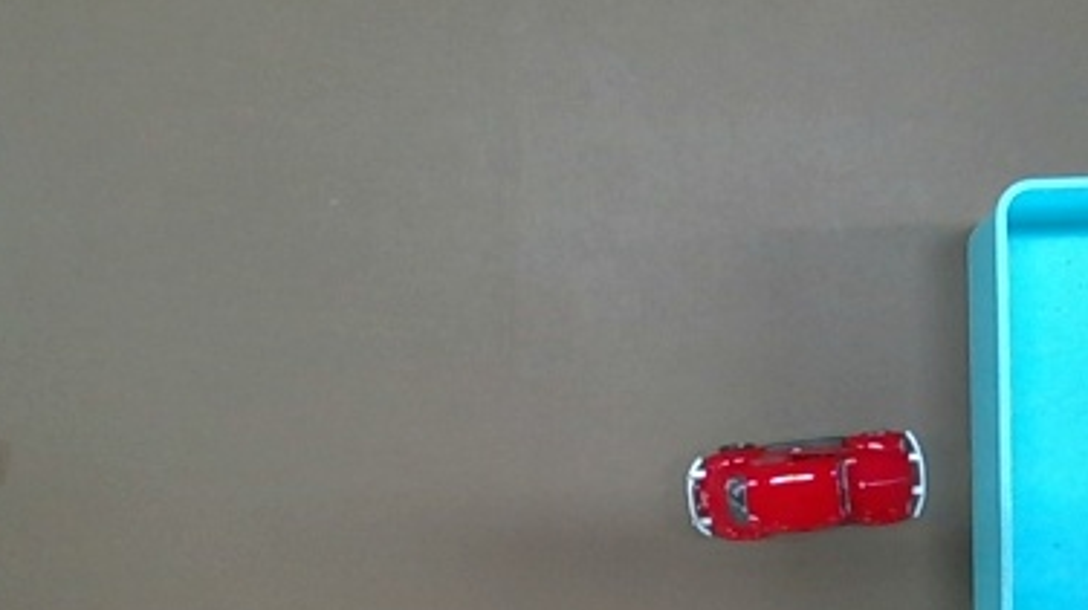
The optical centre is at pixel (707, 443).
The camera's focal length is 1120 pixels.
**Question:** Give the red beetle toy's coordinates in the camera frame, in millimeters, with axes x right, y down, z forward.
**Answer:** (71, 17, 527)

